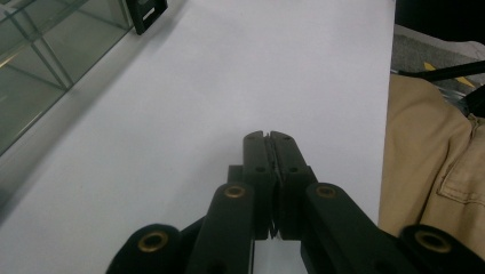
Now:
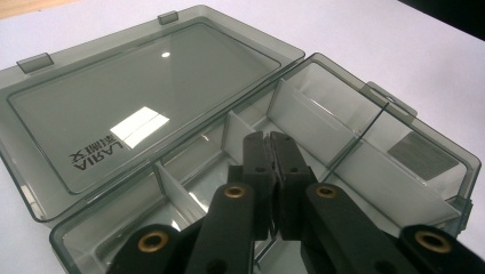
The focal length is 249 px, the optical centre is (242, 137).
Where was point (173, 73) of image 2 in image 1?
out of view
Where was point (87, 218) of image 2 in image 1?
out of view
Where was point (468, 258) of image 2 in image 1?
on the gripper
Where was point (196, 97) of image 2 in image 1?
out of view
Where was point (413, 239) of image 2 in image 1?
on the gripper
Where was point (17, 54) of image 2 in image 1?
out of view
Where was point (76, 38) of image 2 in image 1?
out of view
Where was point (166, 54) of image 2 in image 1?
out of view
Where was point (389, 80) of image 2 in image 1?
out of view
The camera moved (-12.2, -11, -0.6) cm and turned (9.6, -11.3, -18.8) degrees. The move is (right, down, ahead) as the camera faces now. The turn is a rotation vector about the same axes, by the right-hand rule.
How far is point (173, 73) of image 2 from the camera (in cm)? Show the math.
Same point in image 1: out of view, so can't triangulate
Estimated depth: about 20.8 cm
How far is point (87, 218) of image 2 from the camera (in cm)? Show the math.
Same point in image 1: out of view, so can't triangulate
Estimated depth: about 10.5 cm
